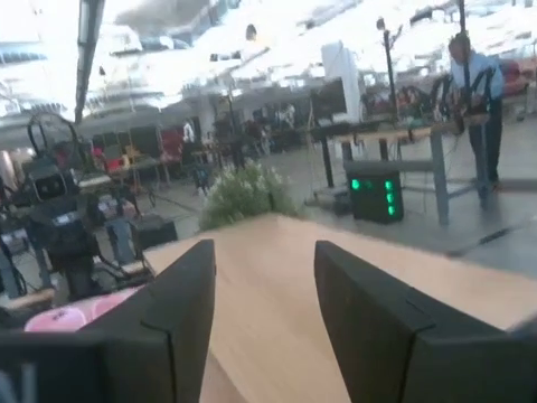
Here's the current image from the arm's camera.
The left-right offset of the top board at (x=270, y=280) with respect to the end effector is 18 mm right.
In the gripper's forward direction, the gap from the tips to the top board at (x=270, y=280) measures 160 mm.
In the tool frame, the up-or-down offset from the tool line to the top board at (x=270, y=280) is 109 mm down.
